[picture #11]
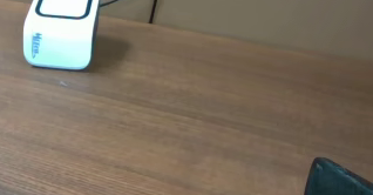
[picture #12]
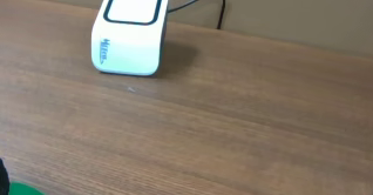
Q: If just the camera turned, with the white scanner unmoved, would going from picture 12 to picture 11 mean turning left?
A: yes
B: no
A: B: no
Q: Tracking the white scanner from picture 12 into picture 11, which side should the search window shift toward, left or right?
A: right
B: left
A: B: left
